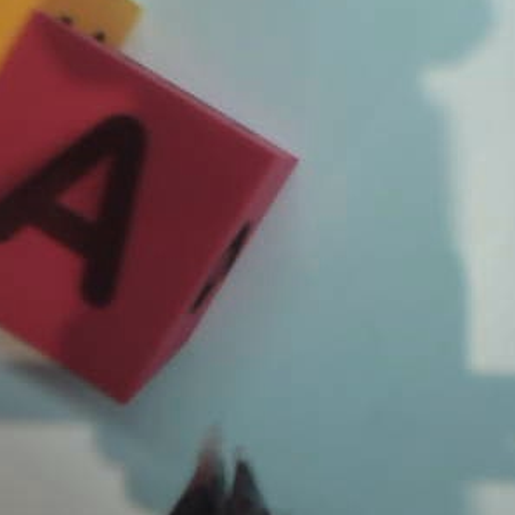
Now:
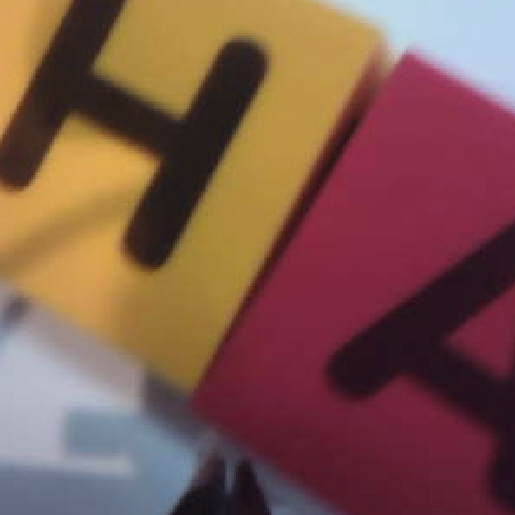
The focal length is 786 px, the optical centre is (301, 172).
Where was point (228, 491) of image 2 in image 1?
on the gripper
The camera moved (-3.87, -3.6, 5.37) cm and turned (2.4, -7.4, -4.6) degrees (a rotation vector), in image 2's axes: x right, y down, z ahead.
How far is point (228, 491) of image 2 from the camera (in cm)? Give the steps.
Match in image 1: it moves with the camera, so can't triangulate
Estimated depth ~ 9.0 cm
